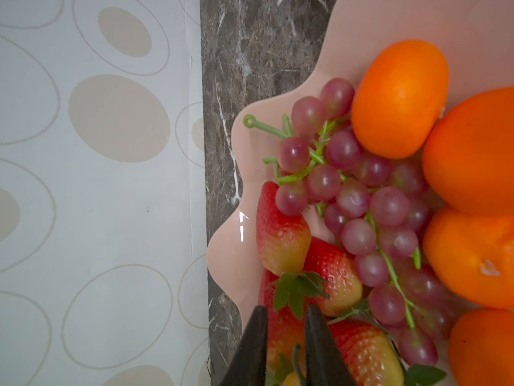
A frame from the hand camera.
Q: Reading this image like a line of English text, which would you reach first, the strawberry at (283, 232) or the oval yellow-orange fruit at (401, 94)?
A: the strawberry
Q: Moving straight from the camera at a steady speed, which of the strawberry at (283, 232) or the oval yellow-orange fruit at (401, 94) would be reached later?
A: the strawberry
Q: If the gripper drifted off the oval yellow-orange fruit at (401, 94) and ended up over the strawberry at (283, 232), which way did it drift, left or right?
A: left
